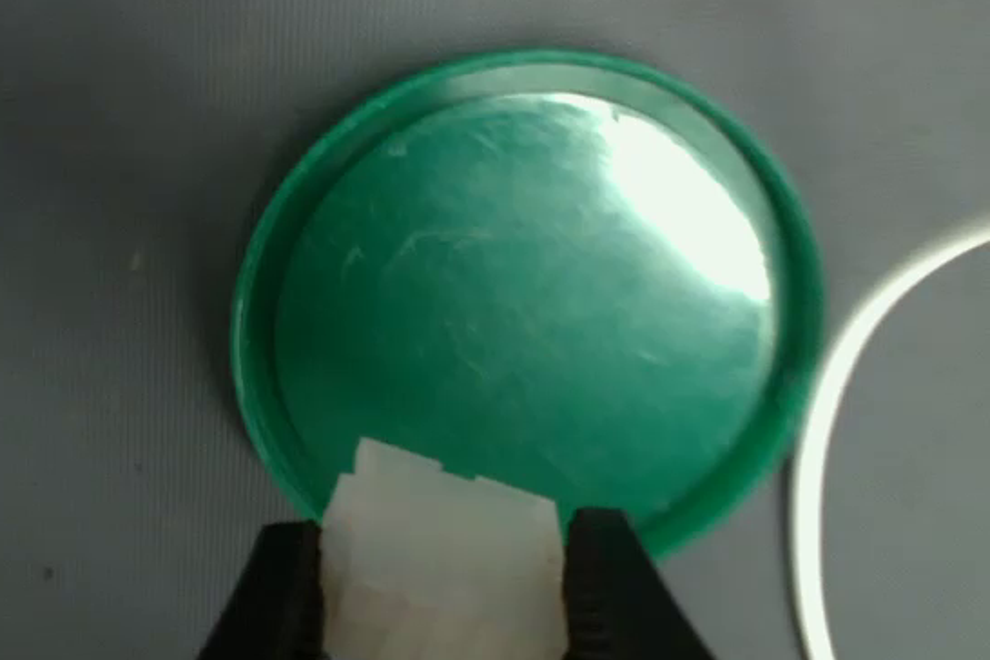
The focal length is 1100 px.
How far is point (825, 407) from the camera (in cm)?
17.5
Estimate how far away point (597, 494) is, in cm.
17.9
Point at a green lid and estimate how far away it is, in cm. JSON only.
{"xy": [528, 291], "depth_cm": 16.6}
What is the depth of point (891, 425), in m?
0.177
